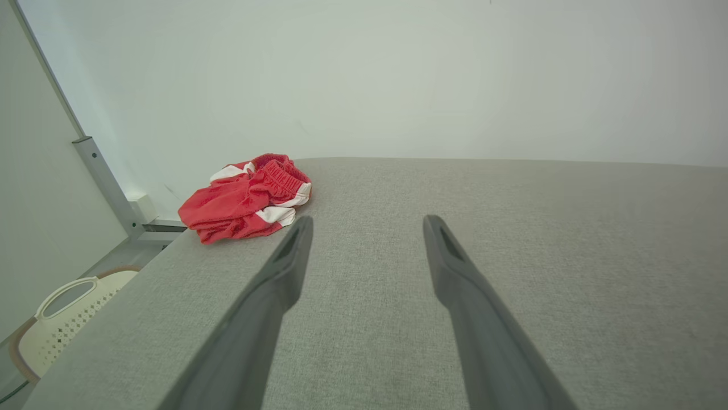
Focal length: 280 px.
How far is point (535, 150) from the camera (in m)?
0.595
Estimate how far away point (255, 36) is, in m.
0.576
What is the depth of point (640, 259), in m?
0.236
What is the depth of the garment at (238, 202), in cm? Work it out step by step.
Actual size ≈ 15.2 cm
Edges: (181, 219), (310, 181)
Apparent size = √((310 − 181)² + (219 − 181)²) = 134 px
Distance = focal length × actual size ÷ apparent size = 280 × 15.2 ÷ 134 = 31.8 cm
